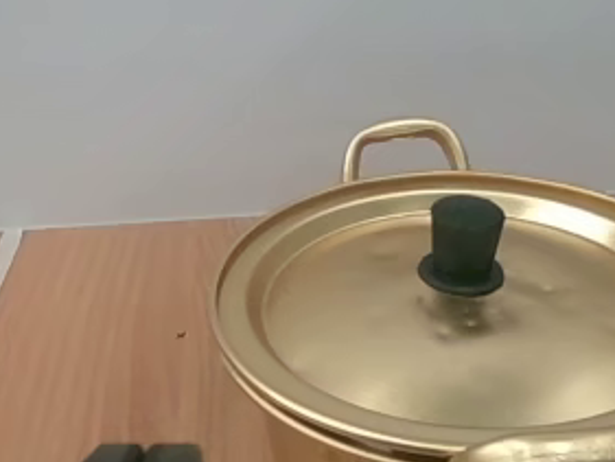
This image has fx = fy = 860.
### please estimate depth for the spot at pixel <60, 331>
Depth: 40.1 centimeters.

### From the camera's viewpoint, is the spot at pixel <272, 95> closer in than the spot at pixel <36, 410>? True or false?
False.

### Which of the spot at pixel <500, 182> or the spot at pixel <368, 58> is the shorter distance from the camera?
The spot at pixel <500, 182> is closer to the camera.

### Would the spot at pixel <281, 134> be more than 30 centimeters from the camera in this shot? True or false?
True.

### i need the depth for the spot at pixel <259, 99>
The spot at pixel <259, 99> sits about 46.7 centimeters away.

